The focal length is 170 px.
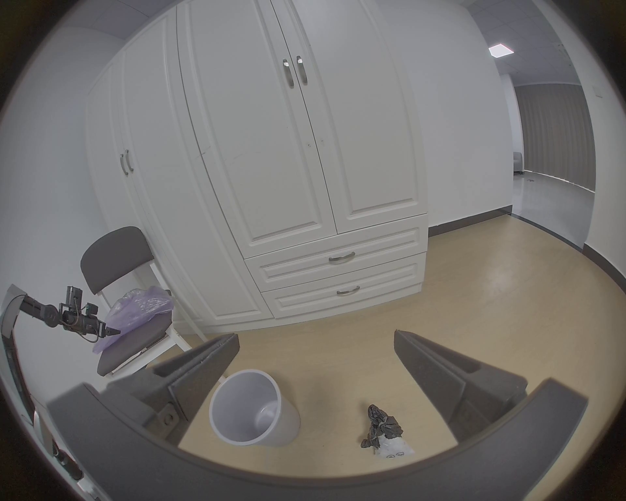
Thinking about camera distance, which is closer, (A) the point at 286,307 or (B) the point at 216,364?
(B) the point at 216,364

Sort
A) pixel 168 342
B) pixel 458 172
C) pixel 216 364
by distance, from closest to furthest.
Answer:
1. pixel 216 364
2. pixel 168 342
3. pixel 458 172

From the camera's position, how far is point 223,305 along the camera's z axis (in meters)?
0.80

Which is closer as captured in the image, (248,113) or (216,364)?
(216,364)

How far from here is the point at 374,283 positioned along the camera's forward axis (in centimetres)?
76.1

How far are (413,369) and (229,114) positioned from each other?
71.9 cm

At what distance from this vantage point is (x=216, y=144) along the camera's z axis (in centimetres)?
47.8

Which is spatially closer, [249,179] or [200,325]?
[249,179]

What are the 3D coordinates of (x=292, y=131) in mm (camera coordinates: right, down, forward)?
(-65, -391, 481)

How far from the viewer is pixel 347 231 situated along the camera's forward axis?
644 millimetres

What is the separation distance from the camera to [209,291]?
0.76 metres

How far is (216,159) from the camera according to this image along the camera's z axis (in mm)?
502

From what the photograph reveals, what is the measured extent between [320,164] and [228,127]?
1.133ft

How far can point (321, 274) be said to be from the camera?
725 mm

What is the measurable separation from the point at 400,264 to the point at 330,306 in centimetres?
39.1

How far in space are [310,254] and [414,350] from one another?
61.8 centimetres

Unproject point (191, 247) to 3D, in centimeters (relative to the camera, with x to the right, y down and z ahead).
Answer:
(-53.2, -1.7, 64.5)

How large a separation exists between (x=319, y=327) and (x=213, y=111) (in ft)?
3.36

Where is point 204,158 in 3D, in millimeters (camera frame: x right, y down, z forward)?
(-387, -333, 494)

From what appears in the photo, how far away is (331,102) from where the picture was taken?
0.44 meters

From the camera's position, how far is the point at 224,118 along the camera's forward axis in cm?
44.1

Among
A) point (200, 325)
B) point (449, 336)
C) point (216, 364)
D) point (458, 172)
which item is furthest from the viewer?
point (458, 172)

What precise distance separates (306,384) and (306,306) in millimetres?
356
